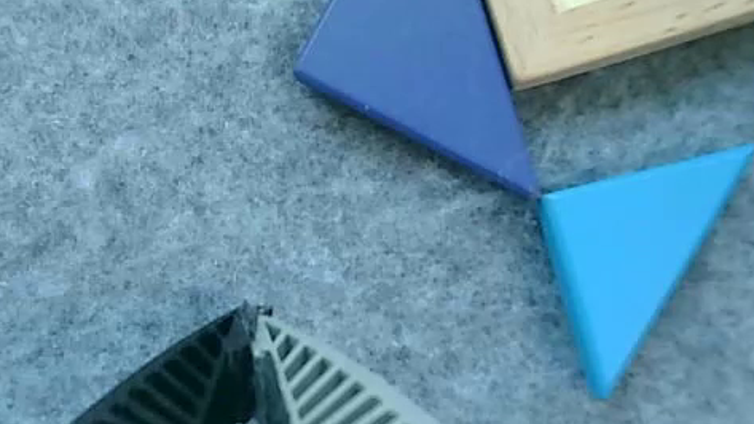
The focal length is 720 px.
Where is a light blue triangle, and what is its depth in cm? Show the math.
Position in the image: (627, 246)
Edges: (549, 195), (683, 275)
Span in pixels = sqrt((683 - 549)**2 + (275 - 195)**2) = 156 px
Real span ~ 2.3 cm
Depth = focal length * real span / span in pixels = 720 * 2.3 / 156 = 10.6 cm
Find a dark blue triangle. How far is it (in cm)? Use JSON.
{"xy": [421, 45], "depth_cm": 12.2}
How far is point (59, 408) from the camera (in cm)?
13.9
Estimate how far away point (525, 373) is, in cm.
12.4
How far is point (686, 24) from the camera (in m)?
0.114
